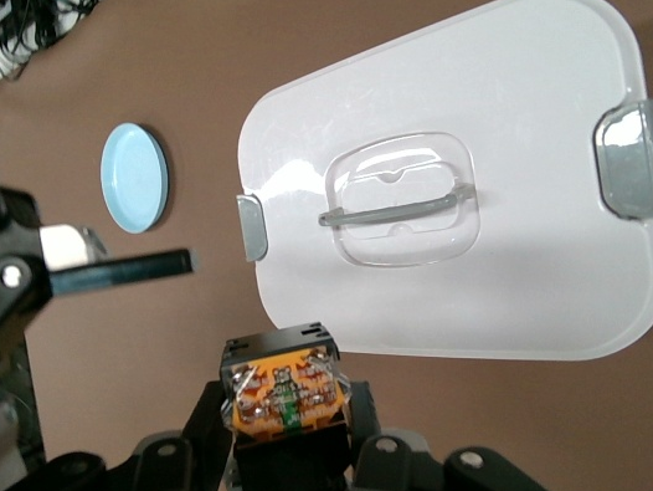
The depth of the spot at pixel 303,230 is 41.4 centimeters.
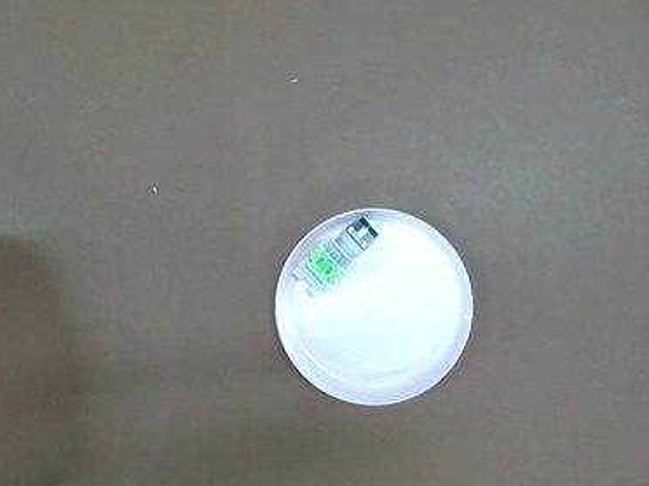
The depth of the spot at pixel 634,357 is 61.9 centimeters.
